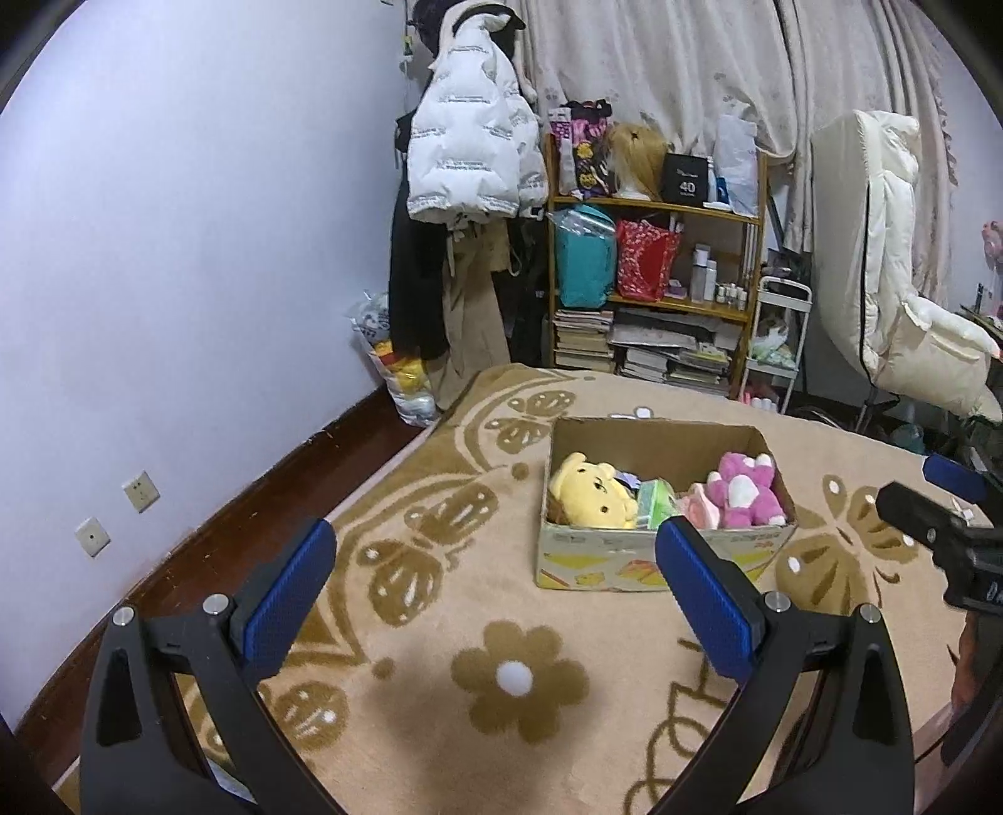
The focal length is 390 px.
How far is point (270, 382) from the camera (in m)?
1.022
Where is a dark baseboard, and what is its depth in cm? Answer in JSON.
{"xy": [332, 462], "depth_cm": 127.3}
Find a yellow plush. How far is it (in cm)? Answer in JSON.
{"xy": [587, 493], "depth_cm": 33.3}
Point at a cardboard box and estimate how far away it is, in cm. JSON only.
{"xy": [576, 558], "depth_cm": 31.2}
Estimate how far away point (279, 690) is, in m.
0.249
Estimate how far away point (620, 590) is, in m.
0.341
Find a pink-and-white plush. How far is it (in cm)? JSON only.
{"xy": [740, 488], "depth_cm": 32.2}
